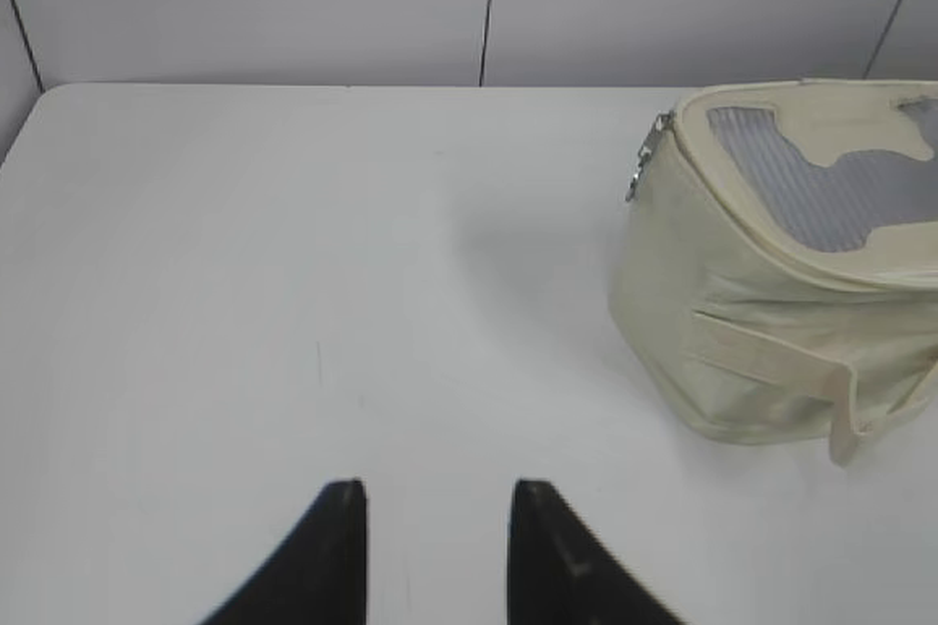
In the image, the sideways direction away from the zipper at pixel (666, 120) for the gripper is left.
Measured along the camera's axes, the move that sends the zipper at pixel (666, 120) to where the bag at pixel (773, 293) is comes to 1.1 in to the right, 3.7 in down and 2.6 in back.
